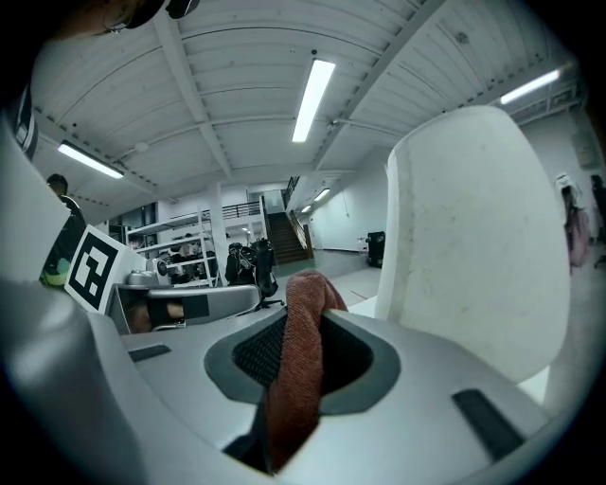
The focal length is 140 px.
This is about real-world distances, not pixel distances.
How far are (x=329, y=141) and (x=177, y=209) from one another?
6.013 metres

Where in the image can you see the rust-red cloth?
[294, 380]

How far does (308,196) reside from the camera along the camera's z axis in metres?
4.797

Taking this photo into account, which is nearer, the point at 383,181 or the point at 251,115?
the point at 251,115

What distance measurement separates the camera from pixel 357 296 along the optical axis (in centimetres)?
216.8

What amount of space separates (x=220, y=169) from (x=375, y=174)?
3.507 meters

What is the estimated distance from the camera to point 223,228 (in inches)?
108.16

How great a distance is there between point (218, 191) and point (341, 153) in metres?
2.879

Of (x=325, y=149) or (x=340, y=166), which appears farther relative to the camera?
(x=340, y=166)

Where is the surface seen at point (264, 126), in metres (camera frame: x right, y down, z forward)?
(-0.620, -1.766, 1.842)

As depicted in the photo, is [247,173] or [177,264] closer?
[177,264]

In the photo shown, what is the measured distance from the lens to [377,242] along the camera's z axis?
3212 millimetres

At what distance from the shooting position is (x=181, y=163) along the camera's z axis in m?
2.046

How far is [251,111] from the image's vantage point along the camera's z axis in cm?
149.1

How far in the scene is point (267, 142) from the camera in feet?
7.376

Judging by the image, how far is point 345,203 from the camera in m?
4.339

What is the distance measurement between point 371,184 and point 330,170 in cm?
106.1

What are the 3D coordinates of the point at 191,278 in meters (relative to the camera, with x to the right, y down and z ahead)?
(-2.372, 0.803, 2.504)
